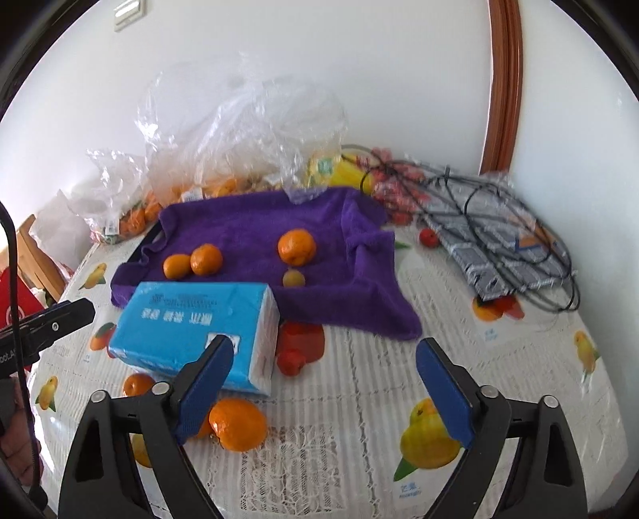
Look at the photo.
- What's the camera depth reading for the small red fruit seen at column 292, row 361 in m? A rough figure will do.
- Roughly 0.19 m
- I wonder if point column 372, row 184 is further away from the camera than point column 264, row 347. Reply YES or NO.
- YES
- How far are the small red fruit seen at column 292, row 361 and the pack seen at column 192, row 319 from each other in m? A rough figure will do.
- Roughly 0.09 m
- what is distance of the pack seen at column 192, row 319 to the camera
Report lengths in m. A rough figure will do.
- Roughly 0.17 m
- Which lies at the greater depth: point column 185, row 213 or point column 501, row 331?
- Point column 185, row 213
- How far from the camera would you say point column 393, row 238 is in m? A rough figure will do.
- Roughly 0.26 m
